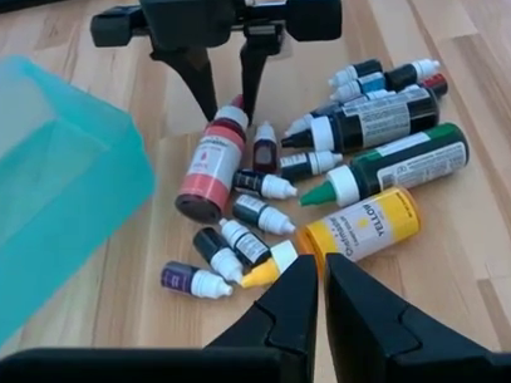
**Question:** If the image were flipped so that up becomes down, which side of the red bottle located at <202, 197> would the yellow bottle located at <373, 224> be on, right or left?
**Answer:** Right

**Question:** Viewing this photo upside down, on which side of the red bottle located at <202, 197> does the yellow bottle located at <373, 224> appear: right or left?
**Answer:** Left

